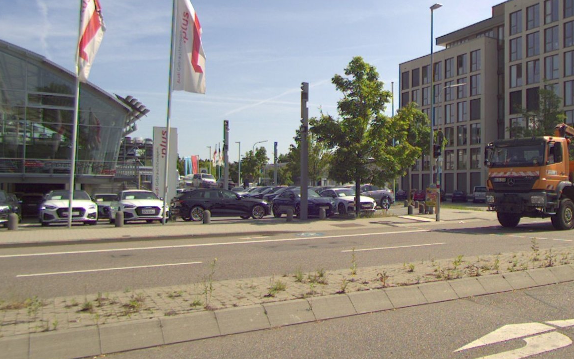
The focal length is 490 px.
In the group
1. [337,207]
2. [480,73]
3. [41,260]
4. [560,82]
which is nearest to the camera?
[41,260]

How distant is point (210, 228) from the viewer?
1515 centimetres

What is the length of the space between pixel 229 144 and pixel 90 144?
25.4 meters

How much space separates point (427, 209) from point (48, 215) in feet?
54.7

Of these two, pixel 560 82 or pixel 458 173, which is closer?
pixel 560 82

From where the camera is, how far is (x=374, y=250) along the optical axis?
32.5 feet

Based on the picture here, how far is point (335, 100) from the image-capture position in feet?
68.7

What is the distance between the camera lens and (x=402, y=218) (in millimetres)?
19221

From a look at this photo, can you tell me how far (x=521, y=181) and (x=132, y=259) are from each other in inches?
518

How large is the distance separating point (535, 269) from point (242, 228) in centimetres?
1004

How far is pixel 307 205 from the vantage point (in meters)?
22.7

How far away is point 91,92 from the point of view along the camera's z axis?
34262 mm

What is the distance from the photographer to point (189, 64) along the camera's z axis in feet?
60.8

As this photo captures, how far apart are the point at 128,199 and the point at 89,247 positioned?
27.1 ft

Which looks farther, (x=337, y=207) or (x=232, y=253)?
(x=337, y=207)

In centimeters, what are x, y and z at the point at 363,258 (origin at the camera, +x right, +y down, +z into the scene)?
(139, 137, 878)

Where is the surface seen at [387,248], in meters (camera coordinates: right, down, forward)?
(2.15, 1.41, 10.24)

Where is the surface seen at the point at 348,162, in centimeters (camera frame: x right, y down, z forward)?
(269, -72, 2112)

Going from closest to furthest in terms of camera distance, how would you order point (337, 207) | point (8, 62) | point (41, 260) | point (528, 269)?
point (528, 269)
point (41, 260)
point (337, 207)
point (8, 62)

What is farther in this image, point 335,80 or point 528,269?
point 335,80

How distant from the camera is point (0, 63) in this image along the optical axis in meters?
36.0

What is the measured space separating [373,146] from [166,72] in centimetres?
886

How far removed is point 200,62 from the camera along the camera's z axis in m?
18.2
